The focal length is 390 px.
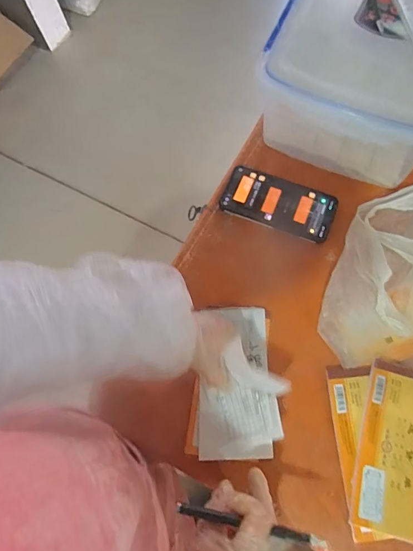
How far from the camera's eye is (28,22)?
5.312 feet

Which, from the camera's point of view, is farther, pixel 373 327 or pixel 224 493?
pixel 373 327

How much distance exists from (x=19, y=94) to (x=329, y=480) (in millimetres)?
1832

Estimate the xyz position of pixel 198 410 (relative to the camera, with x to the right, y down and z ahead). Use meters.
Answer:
(-0.007, 0.155, 0.464)

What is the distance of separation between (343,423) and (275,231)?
0.259 m

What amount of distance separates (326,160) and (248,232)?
0.561ft

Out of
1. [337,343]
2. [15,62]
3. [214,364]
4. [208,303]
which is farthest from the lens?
[15,62]

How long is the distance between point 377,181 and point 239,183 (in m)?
0.209

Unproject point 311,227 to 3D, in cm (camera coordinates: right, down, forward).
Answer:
(14.9, -6.8, 54.0)

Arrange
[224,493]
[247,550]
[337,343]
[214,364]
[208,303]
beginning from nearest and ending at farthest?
1. [247,550]
2. [224,493]
3. [214,364]
4. [337,343]
5. [208,303]

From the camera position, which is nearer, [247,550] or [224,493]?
[247,550]

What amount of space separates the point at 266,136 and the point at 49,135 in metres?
1.412

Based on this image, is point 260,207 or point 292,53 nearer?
point 292,53

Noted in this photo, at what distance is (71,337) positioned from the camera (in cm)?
32.0

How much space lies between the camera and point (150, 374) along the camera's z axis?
1.323 feet

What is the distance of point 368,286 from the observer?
42.7 centimetres

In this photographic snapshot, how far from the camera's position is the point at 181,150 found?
64.25 inches

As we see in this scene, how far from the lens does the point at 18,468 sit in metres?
0.245

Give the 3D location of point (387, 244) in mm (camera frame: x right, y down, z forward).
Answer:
(213, -36, 444)

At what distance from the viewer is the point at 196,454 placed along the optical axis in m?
0.454

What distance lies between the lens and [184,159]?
63.76 inches

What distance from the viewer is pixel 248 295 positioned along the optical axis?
0.515 m

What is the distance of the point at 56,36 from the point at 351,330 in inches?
70.83
